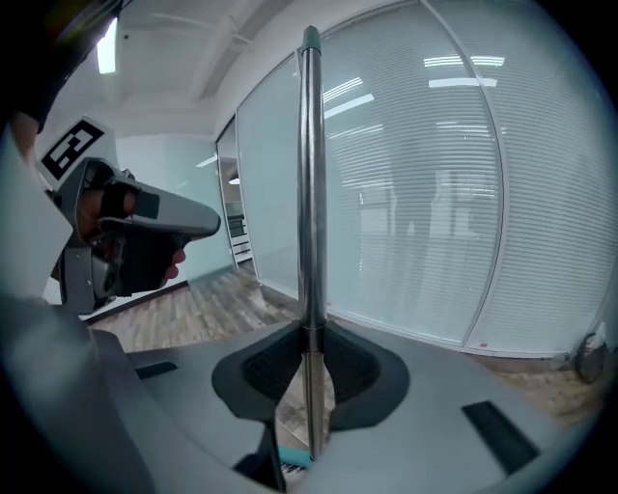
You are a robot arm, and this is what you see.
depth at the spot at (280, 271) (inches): 56.7
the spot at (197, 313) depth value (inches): 46.6
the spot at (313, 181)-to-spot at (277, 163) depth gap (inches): 38.6
